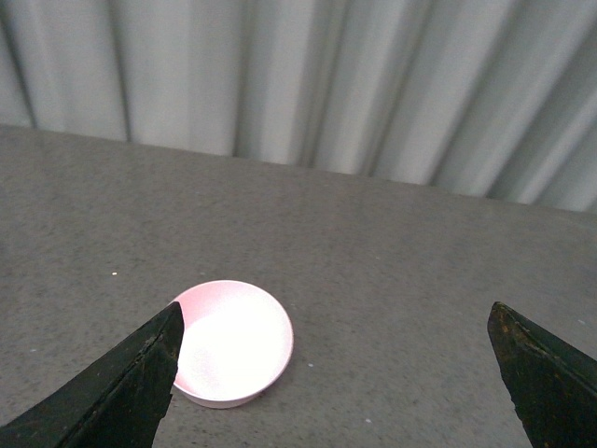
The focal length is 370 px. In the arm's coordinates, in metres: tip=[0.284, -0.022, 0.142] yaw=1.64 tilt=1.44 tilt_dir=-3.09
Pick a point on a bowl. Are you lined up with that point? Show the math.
Bowl: pixel (233, 341)
Going straight down, the gripper lands: below the image
Error right in the image ≈ -0.037 m
Error up in the image ≈ 0.165 m
Image right, in the arm's axes = (cos(yaw), sin(yaw)) = (cos(1.64), sin(1.64)) = (-0.069, 0.998)
Image up, in the arm's axes = (-sin(yaw), cos(yaw)) = (-0.998, -0.069)
Move = error right * image right + error up * image up = -0.037 * (-0.069, 0.998) + 0.165 * (-0.998, -0.069) = (-0.162, -0.048) m
Goal = tip + move = (0.284, -0.022) + (-0.162, -0.048) = (0.122, -0.070) m
Distance to move = sqrt((-0.162)^2 + (-0.048)^2) = 0.169 m
Lined up (within 0.02 m)? 0.169 >= 0.02, so no
